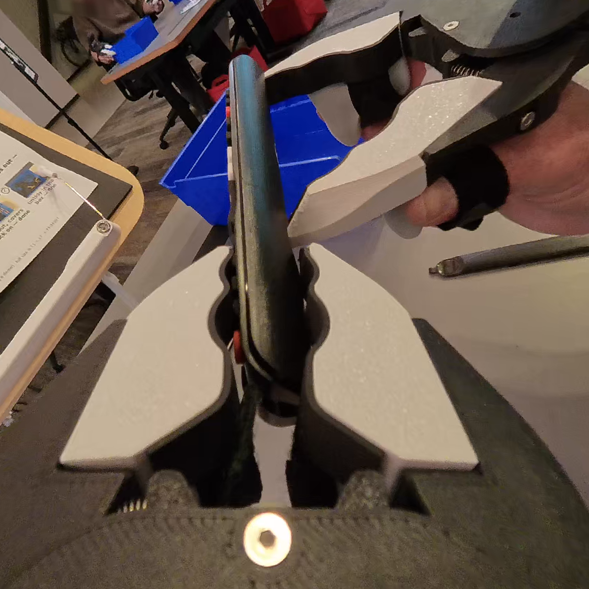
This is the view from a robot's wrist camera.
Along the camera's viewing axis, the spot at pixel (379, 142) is 5.5 inches out.
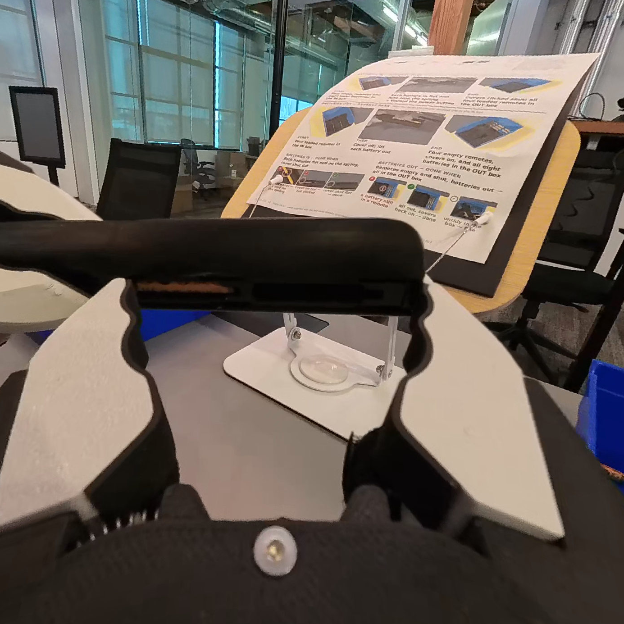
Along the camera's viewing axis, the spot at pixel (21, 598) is 1.7 inches out.
